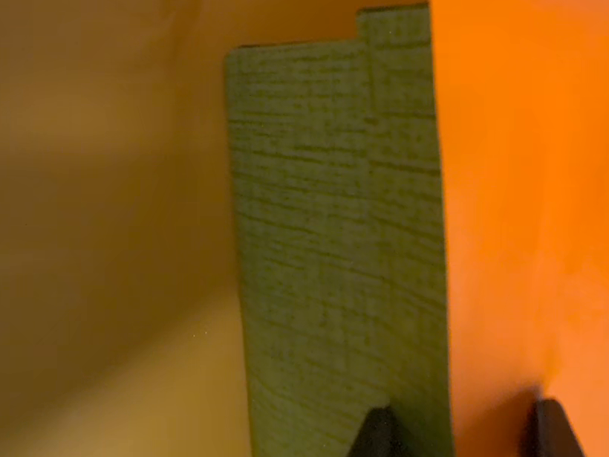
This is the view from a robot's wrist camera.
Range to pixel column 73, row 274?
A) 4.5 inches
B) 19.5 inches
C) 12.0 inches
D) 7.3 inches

A

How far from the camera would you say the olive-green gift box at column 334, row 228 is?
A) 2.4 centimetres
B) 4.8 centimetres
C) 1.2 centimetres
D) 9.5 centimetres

D

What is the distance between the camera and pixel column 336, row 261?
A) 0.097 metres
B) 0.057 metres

A

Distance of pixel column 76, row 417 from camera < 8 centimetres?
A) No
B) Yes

A

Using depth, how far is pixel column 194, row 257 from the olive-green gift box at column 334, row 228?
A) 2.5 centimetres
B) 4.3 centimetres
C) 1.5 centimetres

B

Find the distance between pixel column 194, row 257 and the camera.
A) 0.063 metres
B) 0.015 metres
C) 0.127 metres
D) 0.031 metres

C

